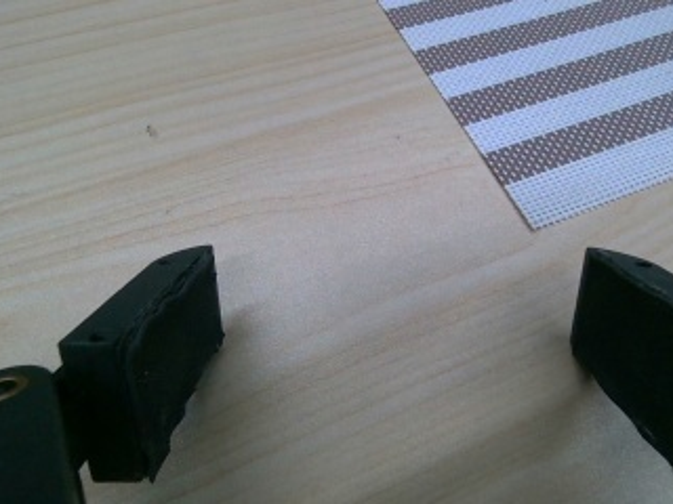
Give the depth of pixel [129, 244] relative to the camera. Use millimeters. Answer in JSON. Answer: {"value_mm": 118}
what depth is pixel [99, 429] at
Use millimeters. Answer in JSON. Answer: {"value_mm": 62}
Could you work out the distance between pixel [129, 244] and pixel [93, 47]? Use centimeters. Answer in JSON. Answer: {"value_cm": 7.9}
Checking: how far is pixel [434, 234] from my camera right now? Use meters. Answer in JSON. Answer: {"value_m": 0.115}
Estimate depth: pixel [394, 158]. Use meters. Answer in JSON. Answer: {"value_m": 0.126}
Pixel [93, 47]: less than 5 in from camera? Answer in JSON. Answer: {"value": false}
